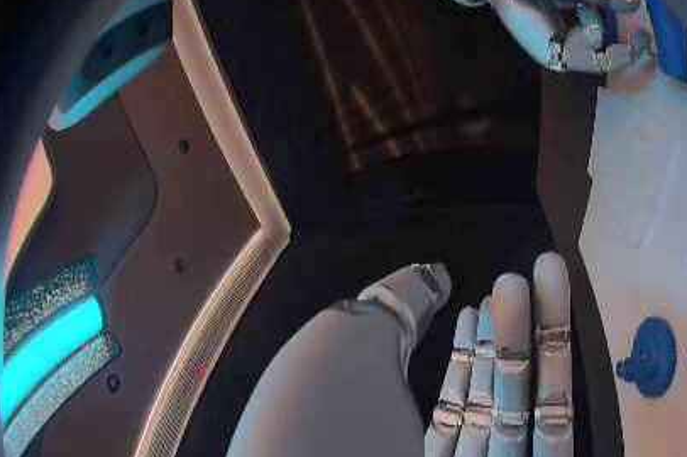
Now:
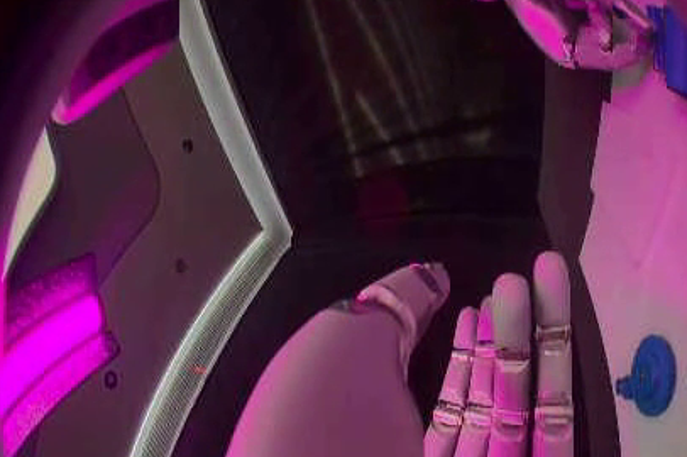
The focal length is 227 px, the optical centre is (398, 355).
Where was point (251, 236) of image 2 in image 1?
[249, 234]
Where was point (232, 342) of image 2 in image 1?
[233, 341]
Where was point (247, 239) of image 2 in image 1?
[246, 237]
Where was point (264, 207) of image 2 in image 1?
[263, 205]
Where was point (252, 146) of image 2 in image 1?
[249, 144]
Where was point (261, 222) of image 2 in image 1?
[259, 220]
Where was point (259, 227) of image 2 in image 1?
[258, 225]
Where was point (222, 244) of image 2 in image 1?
[221, 243]
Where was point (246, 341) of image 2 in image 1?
[247, 339]
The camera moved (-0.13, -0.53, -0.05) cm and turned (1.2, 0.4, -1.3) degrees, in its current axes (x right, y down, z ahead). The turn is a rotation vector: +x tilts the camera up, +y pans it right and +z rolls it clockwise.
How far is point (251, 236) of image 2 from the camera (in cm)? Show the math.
In image 1: (249, 234)
Lens distortion: too large to triangulate
Estimated depth ≈ 122.4 cm
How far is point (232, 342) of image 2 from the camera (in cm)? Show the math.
In image 1: (233, 341)
Lens distortion: too large to triangulate
Estimated depth ≈ 113.1 cm
